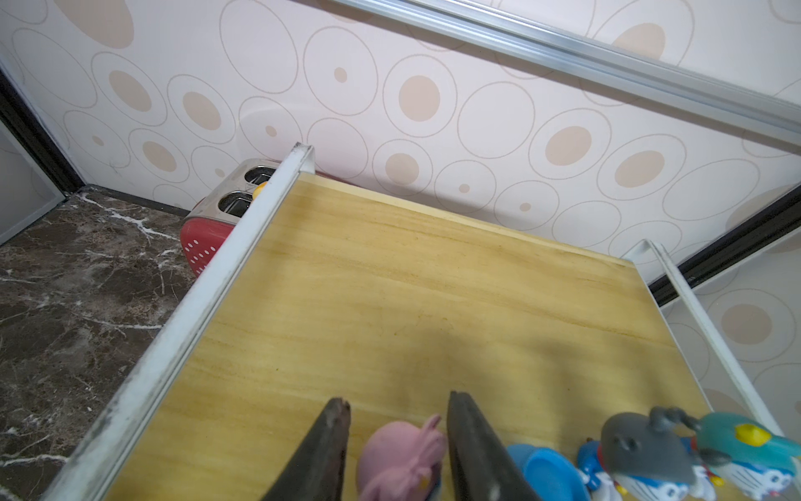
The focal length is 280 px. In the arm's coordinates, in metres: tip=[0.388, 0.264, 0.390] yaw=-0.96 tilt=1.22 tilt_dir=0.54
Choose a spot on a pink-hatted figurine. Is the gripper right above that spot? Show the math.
Pink-hatted figurine: at (401, 455)
Going straight down, the gripper lands at: (399, 409)
Gap right in the image: about -0.001 m
Gap up in the image: about -0.013 m
Image right, in the arm's axes = (cos(yaw), sin(yaw)) = (cos(-0.96), sin(-0.96)) = (0.574, -0.819)
Image up, in the arm's axes = (-sin(yaw), cos(yaw)) = (0.819, 0.574)
Move = gap right * image right + gap up * image up = -0.001 * (0.574, -0.819) + (-0.013) * (0.819, 0.574) = (-0.011, -0.007) m
New position = tip + move = (0.388, 0.264) + (-0.011, -0.007) = (0.377, 0.257) m
Distance to move = sqrt((-0.011)^2 + (-0.007)^2) = 0.013 m
Lined up (within 0.02 m)? 0.013 < 0.02, so yes
